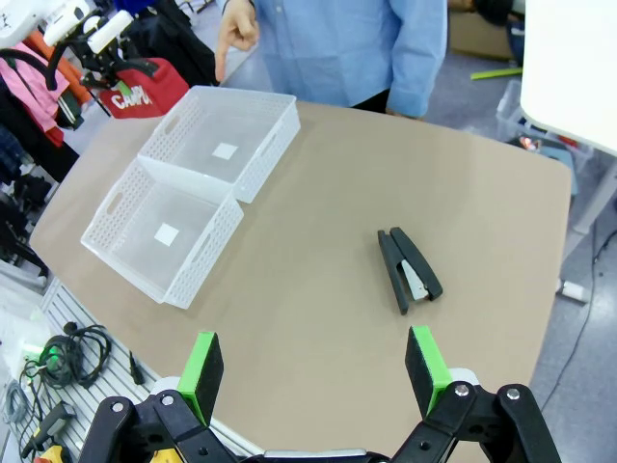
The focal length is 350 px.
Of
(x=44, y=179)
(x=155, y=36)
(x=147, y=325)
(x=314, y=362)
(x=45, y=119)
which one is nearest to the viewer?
(x=314, y=362)

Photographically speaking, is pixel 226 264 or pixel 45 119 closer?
pixel 226 264

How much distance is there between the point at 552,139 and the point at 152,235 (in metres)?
1.411

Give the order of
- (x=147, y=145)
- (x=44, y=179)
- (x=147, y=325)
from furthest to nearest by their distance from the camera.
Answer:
(x=44, y=179), (x=147, y=145), (x=147, y=325)

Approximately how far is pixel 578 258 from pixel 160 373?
1.601 meters

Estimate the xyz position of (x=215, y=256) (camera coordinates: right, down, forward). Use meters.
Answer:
(-0.155, 0.031, 0.571)

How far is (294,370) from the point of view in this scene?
18.06 inches

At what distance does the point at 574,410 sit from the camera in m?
0.963

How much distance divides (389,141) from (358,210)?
0.151 meters

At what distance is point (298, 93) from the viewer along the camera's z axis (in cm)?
75.7

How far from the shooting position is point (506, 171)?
1.654 ft

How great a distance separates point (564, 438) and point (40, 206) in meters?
3.882

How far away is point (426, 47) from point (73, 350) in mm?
1042

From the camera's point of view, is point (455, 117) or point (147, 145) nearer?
point (147, 145)

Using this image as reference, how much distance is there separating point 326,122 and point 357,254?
286 millimetres

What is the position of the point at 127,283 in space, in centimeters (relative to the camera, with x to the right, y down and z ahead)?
(-35.0, 8.8, 61.4)

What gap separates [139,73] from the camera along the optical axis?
0.482 metres

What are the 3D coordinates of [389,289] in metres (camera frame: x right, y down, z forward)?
(0.113, 0.073, 0.477)

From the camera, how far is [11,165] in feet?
4.388

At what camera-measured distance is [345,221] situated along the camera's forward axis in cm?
54.5

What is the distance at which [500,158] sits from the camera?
20.36 inches

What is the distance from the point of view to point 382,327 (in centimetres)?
45.5

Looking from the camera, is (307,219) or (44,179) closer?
(307,219)
